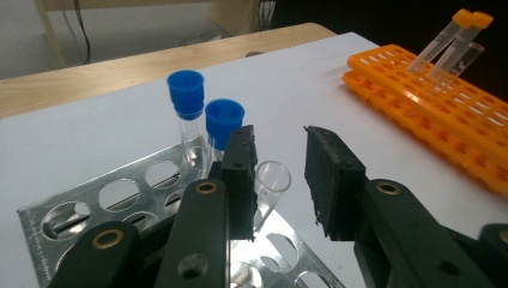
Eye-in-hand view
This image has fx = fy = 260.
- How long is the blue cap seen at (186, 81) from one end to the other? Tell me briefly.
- About 0.9 inches.
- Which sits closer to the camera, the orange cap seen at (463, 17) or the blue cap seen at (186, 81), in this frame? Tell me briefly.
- Closer: the blue cap
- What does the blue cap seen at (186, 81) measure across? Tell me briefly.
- Close to 0.6 inches.
